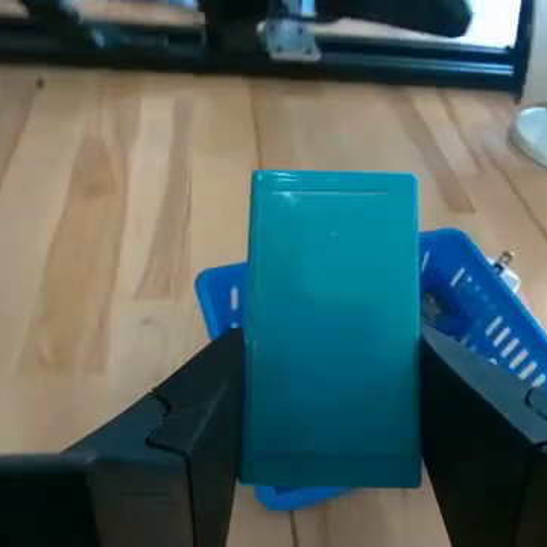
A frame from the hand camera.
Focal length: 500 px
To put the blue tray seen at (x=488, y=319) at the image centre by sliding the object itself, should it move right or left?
left
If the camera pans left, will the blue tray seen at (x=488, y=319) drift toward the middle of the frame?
no
